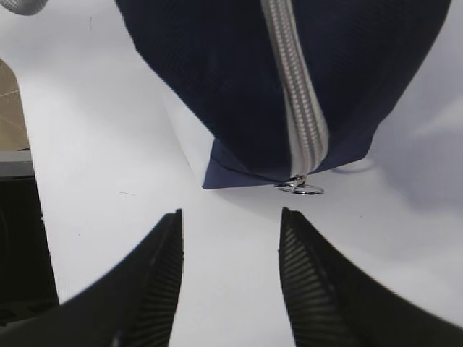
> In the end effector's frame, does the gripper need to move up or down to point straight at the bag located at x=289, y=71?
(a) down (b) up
b
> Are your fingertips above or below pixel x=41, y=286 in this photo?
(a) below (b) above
b
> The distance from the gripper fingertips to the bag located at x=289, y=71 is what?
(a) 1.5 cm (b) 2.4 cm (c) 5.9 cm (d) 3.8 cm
c
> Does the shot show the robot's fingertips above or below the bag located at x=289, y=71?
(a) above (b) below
b
